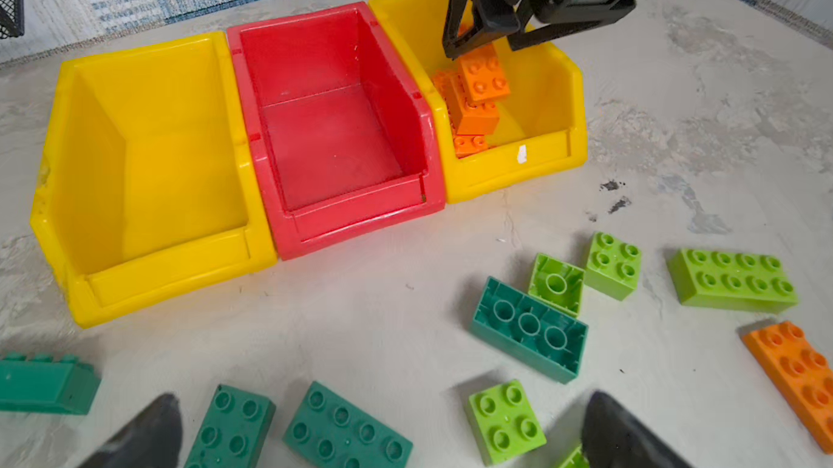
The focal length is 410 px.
From the yellow bin near (147, 206), which vertical direction in the image leads to the small teal brick near (520, 324)? Say up or down.
Answer: down
In this wrist-camera shot, is the small teal brick near (520, 324) to the right or the left of the yellow bin near (147, 206)?
Answer: right
Out of reach or not: with a 70 cm straight-line reach from the fingertips, is the orange lego near (827, 408) out of reach? True or false?
Answer: false
i'm wondering: would 50 cm forward leave the fingertips short of the yellow bin near (147, 206)? True or false?
Answer: false
